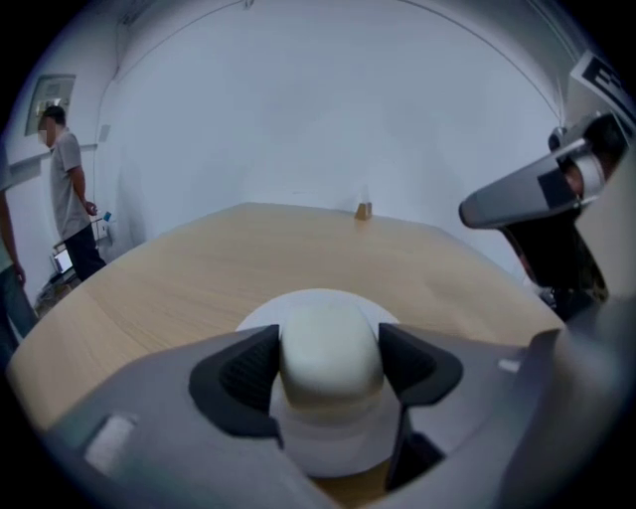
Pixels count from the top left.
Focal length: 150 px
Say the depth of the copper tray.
I can't find the copper tray in this picture.
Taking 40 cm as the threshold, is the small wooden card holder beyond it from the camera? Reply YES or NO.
YES
